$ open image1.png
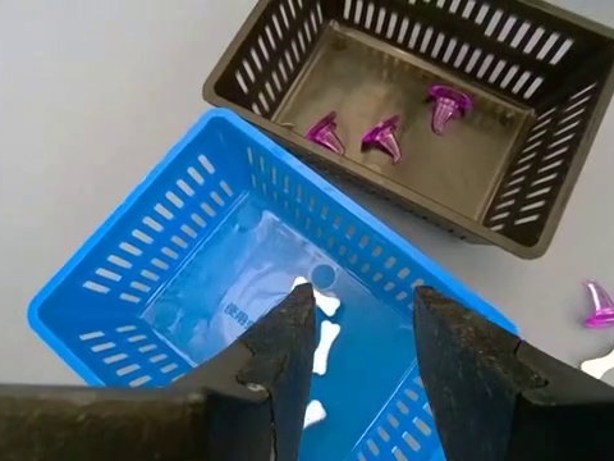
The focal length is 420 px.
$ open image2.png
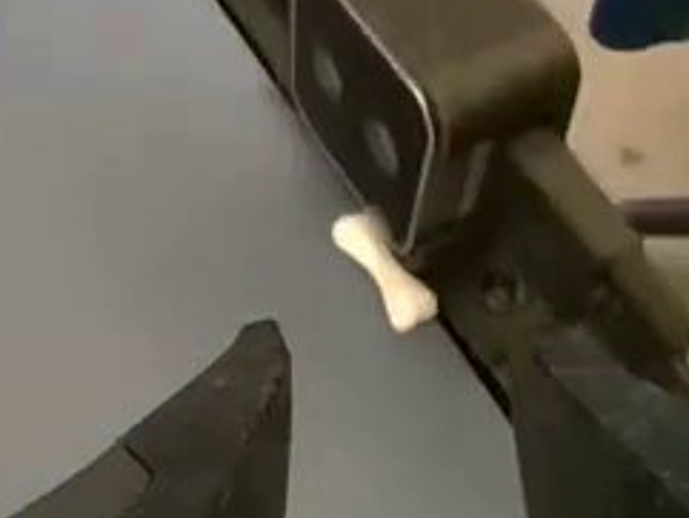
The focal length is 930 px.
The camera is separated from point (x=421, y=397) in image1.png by 7.5in.
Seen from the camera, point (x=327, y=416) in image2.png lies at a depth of 6.5in.
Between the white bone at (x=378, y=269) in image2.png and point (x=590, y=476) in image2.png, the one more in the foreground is point (x=590, y=476) in image2.png.
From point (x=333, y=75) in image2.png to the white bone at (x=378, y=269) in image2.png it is 1.5in.
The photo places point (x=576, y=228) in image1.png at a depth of 8.5in.
